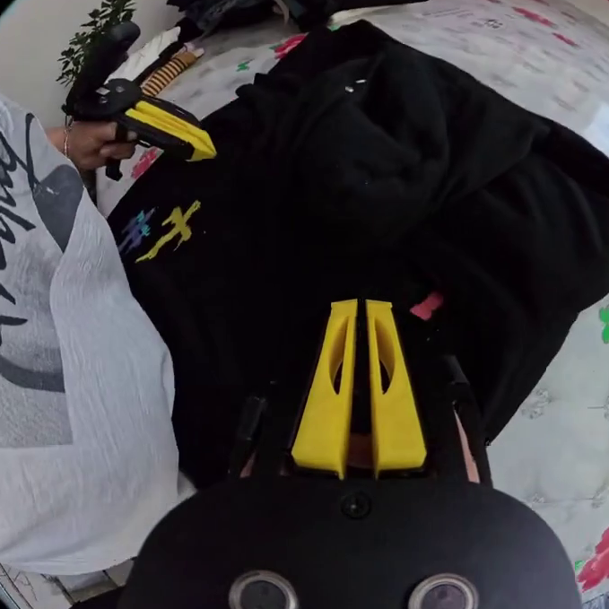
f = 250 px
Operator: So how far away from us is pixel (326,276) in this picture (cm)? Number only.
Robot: 23.5
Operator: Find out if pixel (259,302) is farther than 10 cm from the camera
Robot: Yes.
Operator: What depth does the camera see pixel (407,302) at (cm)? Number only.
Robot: 20.4
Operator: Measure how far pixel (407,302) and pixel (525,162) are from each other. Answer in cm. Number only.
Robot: 18.1
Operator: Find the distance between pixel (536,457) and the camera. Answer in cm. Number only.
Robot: 14.4
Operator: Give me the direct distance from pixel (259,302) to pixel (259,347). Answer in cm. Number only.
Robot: 4.5
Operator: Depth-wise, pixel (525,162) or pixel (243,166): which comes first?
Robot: pixel (525,162)
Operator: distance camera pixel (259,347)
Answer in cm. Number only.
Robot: 24.5
